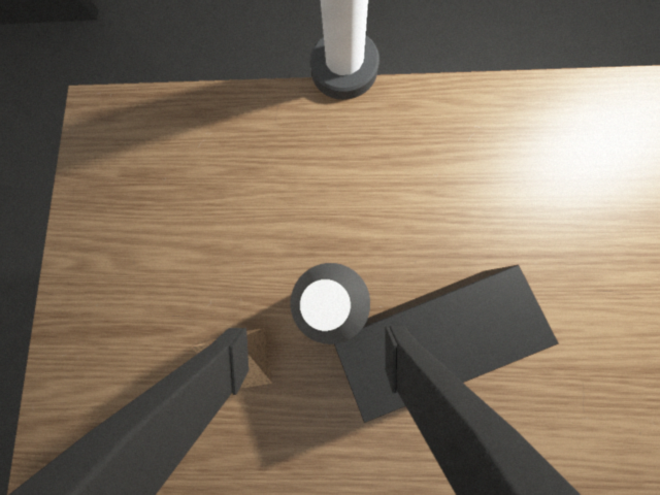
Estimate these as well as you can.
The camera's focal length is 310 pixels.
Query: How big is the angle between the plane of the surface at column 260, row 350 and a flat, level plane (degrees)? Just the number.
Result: 90
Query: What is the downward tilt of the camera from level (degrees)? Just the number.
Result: 81
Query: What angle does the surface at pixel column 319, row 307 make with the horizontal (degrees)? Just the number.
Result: 0
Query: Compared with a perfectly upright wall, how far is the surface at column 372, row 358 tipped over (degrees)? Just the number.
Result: 90
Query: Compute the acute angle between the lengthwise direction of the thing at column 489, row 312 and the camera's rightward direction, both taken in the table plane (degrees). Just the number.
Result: 22
